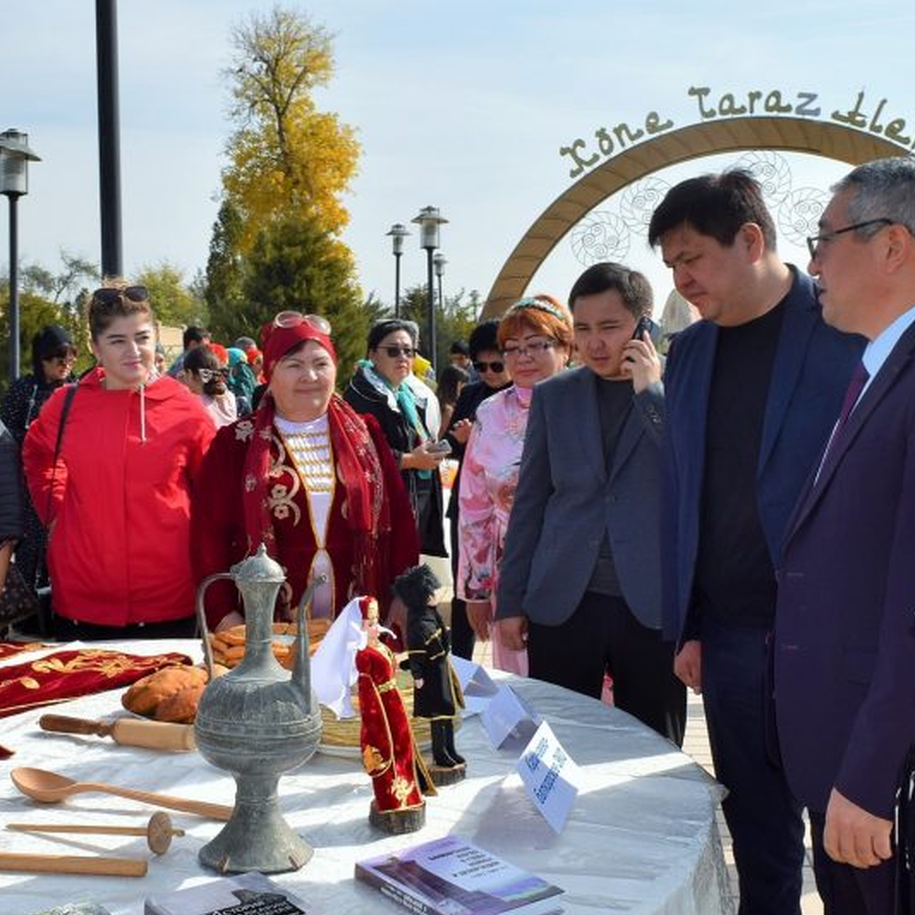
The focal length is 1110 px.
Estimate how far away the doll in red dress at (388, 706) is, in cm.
170.5
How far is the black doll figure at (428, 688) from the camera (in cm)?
195.5
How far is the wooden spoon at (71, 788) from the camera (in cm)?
180.2
